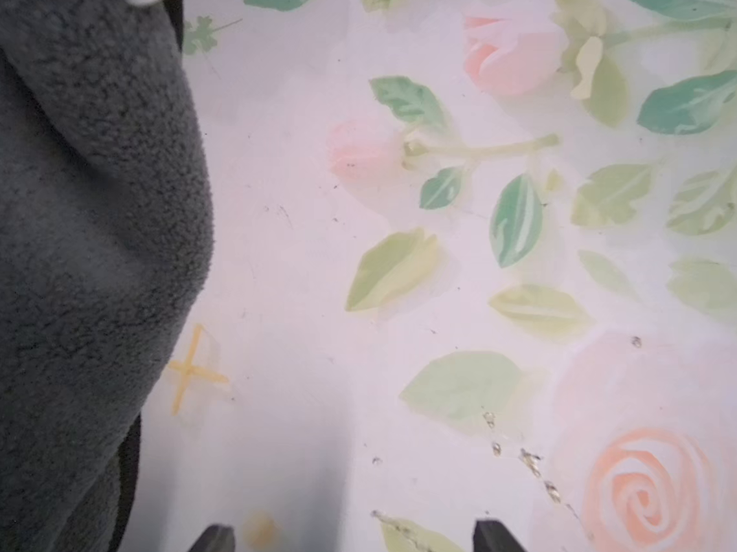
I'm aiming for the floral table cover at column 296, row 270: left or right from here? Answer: left
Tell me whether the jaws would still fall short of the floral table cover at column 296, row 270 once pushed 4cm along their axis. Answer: yes
